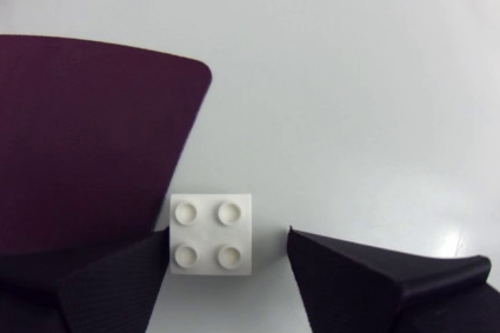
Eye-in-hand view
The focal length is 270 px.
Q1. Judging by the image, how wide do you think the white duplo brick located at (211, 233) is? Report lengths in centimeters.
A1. 3.2 cm

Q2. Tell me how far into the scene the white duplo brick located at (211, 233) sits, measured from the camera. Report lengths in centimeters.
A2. 9.9 cm

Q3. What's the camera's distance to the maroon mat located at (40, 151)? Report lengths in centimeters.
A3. 12.7 cm

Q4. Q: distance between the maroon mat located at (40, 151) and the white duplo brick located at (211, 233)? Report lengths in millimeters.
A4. 111 mm

